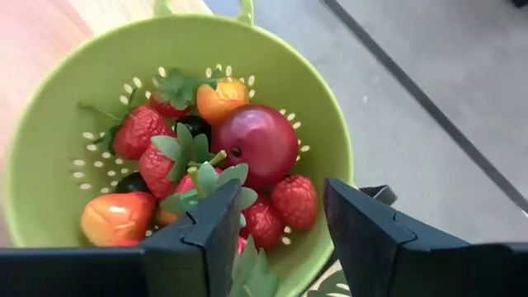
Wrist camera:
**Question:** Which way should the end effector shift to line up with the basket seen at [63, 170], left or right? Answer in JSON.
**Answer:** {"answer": "left"}

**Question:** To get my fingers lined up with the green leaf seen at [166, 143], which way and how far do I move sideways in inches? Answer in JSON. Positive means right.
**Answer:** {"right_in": -2.2}

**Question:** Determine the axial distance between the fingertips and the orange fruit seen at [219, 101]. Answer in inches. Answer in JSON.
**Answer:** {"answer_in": 2.2}

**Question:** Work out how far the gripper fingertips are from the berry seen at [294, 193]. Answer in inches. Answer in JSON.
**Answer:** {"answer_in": 1.0}

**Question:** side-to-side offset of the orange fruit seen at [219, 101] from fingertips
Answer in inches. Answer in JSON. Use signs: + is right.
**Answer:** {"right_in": -1.4}

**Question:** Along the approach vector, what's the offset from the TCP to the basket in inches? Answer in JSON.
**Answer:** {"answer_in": 0.9}

